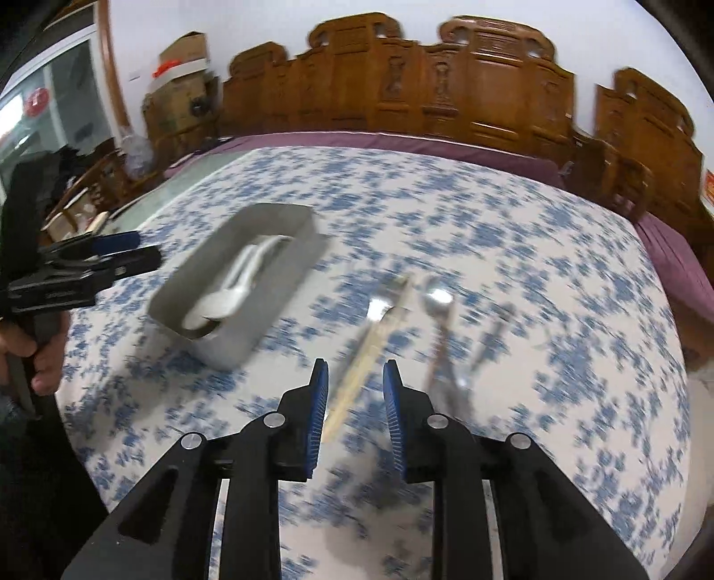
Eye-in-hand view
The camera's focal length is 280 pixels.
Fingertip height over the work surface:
0.090 meters
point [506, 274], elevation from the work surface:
0.000 meters
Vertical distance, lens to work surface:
0.210 meters
